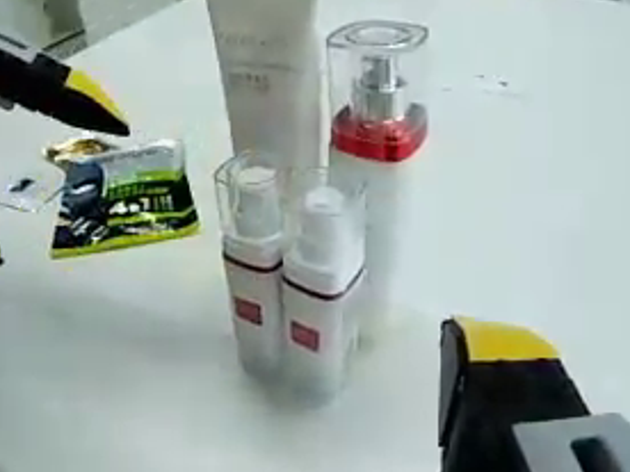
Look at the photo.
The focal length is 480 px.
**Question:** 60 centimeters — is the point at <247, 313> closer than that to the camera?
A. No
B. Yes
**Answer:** B

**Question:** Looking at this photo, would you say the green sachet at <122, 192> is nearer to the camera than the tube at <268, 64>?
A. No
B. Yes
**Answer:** A

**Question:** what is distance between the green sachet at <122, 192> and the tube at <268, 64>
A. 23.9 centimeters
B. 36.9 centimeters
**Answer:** A

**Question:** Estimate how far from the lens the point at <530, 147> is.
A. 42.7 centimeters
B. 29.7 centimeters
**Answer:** A

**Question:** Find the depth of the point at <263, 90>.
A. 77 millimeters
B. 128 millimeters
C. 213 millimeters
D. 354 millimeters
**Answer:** C

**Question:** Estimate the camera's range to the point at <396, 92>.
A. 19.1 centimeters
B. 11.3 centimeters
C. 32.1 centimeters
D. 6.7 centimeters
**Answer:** A

